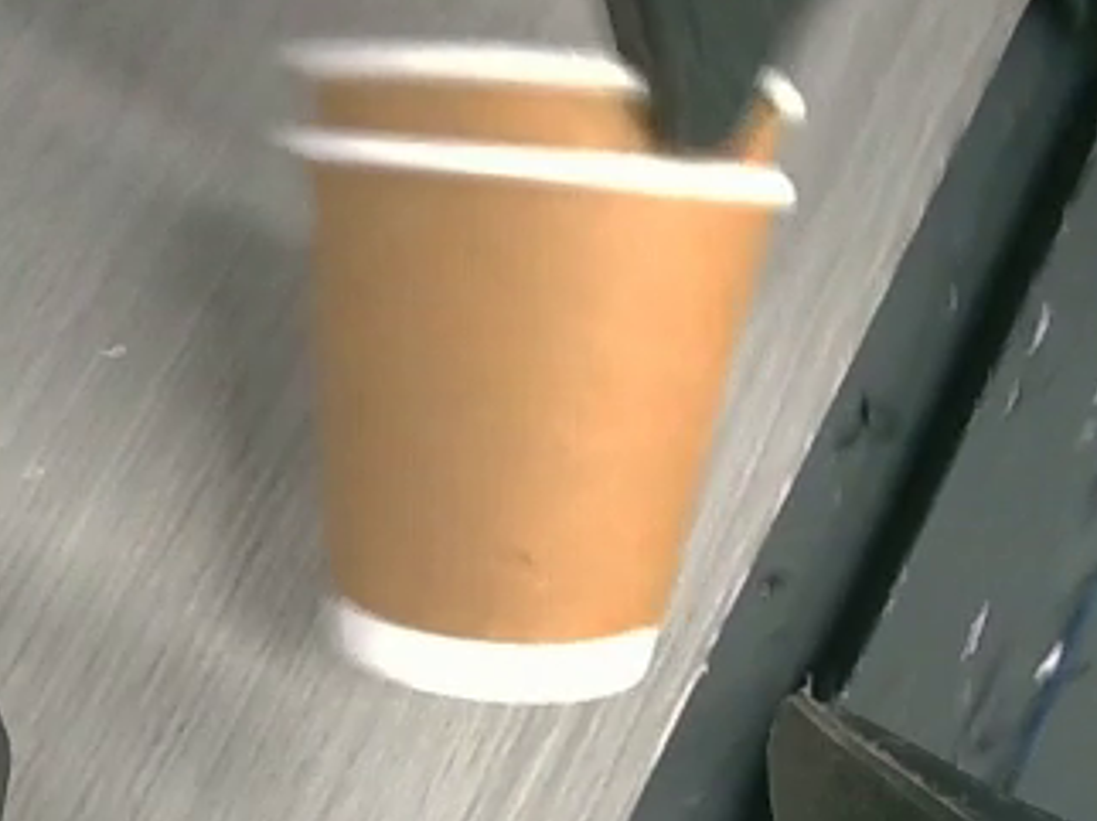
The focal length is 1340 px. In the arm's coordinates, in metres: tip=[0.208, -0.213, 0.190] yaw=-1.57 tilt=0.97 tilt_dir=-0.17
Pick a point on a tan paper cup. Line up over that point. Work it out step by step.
Tan paper cup: pixel (529, 308)
Where the gripper would land: (206, 691)
Gap right in the image: about 0.033 m
Gap up in the image: about 0.060 m
Image right, in the arm's axes = (cos(yaw), sin(yaw)) = (cos(-1.57), sin(-1.57)) = (0.001, -1.000)
Image up, in the arm's axes = (-sin(yaw), cos(yaw)) = (1.000, 0.001)
Move = gap right * image right + gap up * image up = 0.033 * (0.001, -1.000) + 0.060 * (1.000, 0.001) = (0.060, -0.033) m
New position = tip + move = (0.208, -0.213) + (0.060, -0.033) = (0.268, -0.246) m
Length of the move = sqrt(0.060^2 + (-0.033)^2) = 0.068 m
Lined up to begin with (within 0.02 m)? 0.068 >= 0.02, so no
